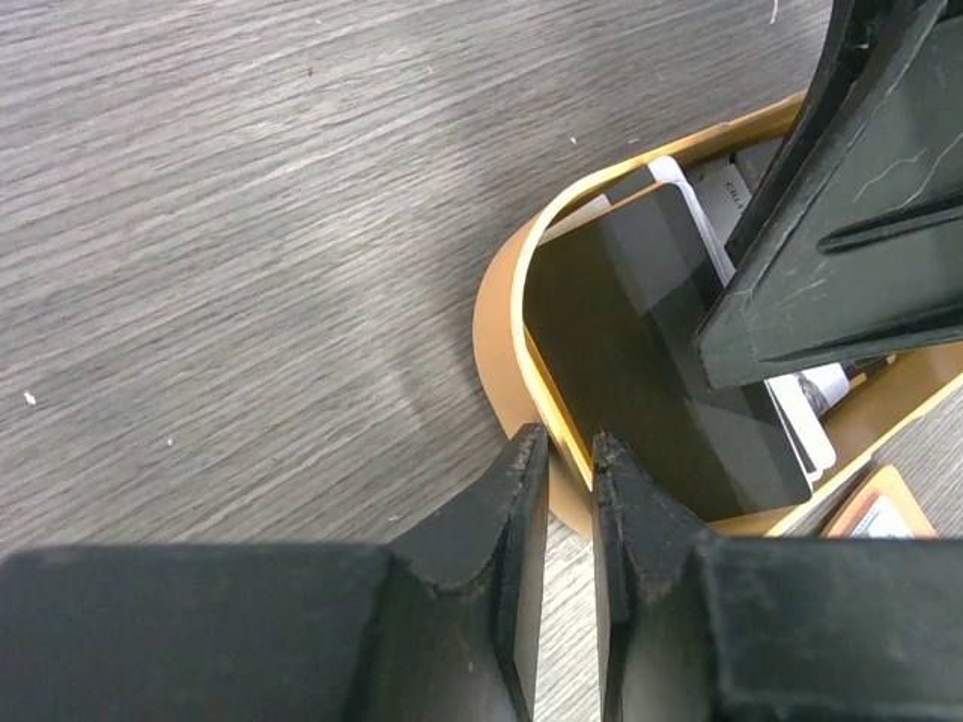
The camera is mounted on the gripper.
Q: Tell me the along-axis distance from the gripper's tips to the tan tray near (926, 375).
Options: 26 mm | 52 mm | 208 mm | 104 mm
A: 52 mm
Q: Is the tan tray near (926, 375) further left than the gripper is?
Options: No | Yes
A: No
